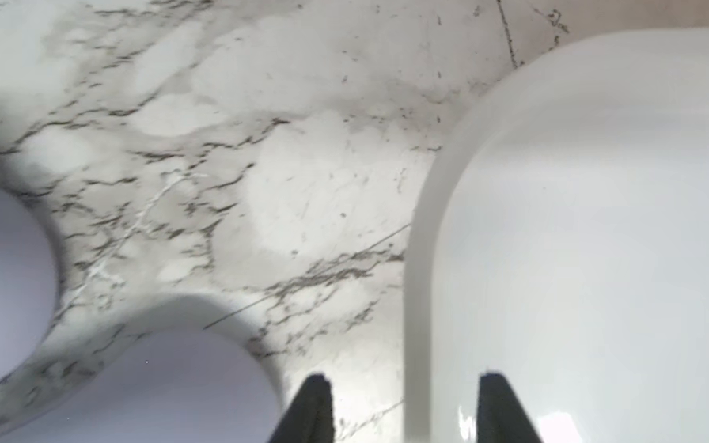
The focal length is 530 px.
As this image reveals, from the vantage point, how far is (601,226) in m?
0.160

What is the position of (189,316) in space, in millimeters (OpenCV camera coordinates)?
(-51, 26, 184)

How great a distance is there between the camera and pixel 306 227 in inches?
6.87

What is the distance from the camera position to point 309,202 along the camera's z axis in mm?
173

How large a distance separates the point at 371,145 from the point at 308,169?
0.069ft

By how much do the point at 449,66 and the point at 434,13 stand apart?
0.016 metres

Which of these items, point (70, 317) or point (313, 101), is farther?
point (70, 317)

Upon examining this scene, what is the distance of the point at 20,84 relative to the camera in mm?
173

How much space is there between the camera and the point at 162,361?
0.175 metres

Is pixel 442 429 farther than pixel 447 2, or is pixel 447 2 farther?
pixel 442 429

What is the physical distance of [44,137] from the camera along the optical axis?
0.176m

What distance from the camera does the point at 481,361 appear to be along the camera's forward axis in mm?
173

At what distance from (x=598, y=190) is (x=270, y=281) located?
0.106 m

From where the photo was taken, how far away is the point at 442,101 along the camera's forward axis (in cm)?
16.2

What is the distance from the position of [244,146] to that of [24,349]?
84mm

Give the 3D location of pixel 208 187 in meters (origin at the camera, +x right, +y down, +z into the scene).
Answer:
(-0.045, -0.012, 0.175)

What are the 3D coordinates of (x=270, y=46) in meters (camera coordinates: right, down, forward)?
(-0.026, -0.051, 0.163)

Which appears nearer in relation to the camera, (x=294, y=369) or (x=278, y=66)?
(x=278, y=66)

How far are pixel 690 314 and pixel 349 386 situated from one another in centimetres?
10.9

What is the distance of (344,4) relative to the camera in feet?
0.518

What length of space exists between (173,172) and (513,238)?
0.108 m
